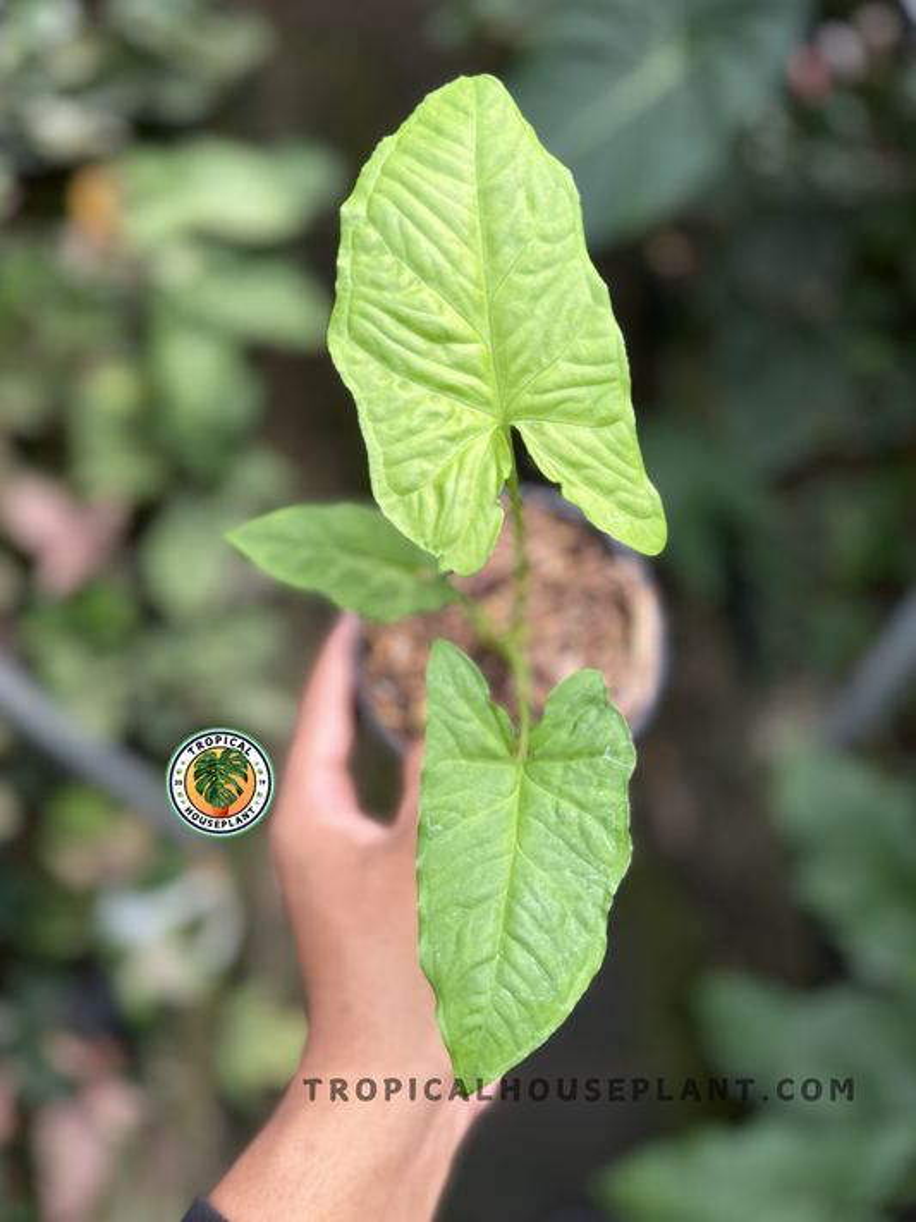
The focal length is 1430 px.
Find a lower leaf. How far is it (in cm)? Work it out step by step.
Location: (514, 858)
Edges: (490, 1081), (566, 679)
Span in pixels = √((566 − 490)² + (1081 − 679)²) = 409 px
Actual span ≈ 10.7 cm
Distance = focal length × actual span / span in pixels = 1430 × 10.7 / 409 = 37.4 cm
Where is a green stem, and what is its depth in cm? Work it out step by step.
Location: (518, 623)
Edges: (514, 464), (521, 757)
Span in pixels = √((521 − 514)² + (757 − 464)²) = 293 px
Actual span ≈ 10.4 cm
Distance = focal length × actual span / span in pixels = 1430 × 10.4 / 293 = 50.8 cm
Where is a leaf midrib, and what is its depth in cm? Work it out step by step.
Location: (482, 267)
Edges: (475, 85), (512, 459)
Span in pixels = √((512 − 475)² + (459 − 85)²) = 376 px
Actual span ≈ 10.3 cm
Distance = focal length × actual span / span in pixels = 1430 × 10.3 / 376 = 39.2 cm
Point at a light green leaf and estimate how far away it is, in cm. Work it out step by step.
Location: (480, 330)
Edges: (428, 97), (483, 561)
Span in pixels = √((483 − 428)² + (561 − 97)²) = 467 px
Actual span ≈ 12.0 cm
Distance = focal length × actual span / span in pixels = 1430 × 12.0 / 467 = 36.7 cm
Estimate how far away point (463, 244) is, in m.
0.37
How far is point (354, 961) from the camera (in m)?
0.46
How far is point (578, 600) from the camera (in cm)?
61.4
